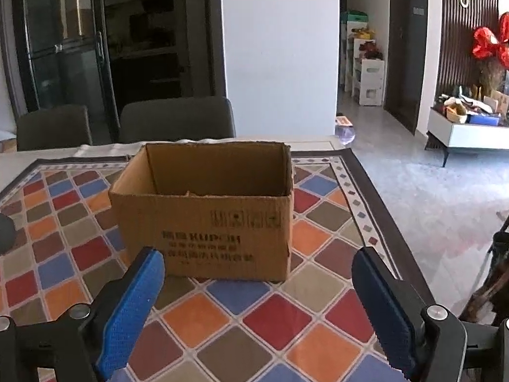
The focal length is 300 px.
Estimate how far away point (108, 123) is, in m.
1.769
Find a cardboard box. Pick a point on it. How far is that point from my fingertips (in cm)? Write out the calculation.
Where the fingertips would meet: at (260, 249), depth: about 12.9 cm
Cardboard box: at (213, 206), depth: about 34.6 cm
Forward = object depth - fingertip depth = 34.6 - 12.9 = 21.7 cm
Right of the fingertips: about -5.2 cm
Down from the fingertips: about 1.0 cm
Distance = sqrt(forward^2 + right^2 + down^2) = sqrt(21.7^2 + (-5.2)^2 + 1.0^2) = 22.3 cm
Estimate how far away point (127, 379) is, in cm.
26.4
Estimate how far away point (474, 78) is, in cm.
214.0
